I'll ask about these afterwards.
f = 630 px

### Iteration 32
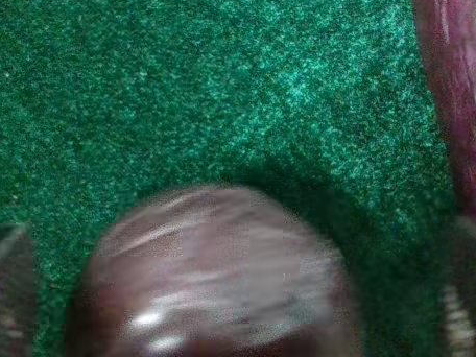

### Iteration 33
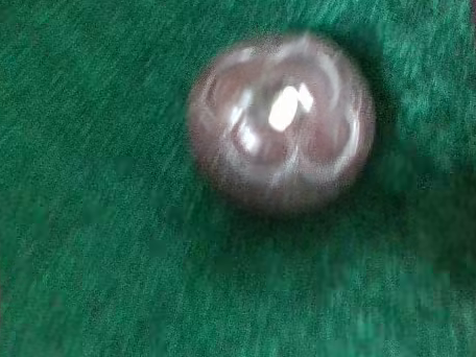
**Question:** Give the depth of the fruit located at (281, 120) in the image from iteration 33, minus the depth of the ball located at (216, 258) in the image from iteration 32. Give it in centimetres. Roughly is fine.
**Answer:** 6 cm

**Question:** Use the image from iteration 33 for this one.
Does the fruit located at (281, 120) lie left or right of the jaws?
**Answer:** right

